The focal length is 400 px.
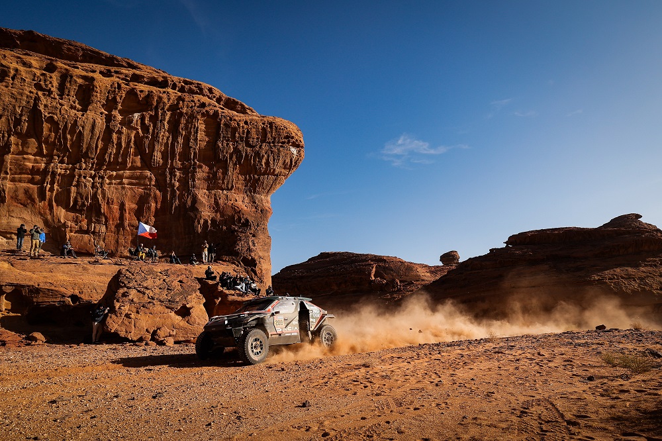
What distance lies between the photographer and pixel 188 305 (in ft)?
50.2

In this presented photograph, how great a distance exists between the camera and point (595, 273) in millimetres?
28469

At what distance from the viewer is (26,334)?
46.7 feet

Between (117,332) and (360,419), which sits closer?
(360,419)

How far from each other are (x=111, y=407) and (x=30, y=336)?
34.3 ft

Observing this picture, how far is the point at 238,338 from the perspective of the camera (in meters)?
9.69

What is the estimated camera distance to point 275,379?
766 cm

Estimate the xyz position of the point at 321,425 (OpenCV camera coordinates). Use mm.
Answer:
(-115, 2463, 4773)

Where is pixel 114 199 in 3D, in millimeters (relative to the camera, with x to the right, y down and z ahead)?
(-15710, -1516, 28859)

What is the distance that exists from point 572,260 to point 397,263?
21823mm

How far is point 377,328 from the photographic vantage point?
1978cm

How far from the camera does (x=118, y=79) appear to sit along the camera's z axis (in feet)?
99.0

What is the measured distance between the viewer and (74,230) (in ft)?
90.0

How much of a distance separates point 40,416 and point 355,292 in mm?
41728

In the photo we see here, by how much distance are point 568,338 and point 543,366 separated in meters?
5.23

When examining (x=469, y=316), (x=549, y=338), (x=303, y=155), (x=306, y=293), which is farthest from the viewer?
(x=306, y=293)

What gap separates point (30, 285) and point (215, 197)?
1635cm

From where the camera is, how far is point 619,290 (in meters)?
26.1

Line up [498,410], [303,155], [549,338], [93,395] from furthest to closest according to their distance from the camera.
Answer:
[303,155] → [549,338] → [93,395] → [498,410]

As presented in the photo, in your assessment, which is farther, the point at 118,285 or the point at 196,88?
the point at 196,88

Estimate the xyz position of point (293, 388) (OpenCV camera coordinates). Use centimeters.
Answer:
(-64, 286, 678)

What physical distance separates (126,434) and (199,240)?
26.4 metres
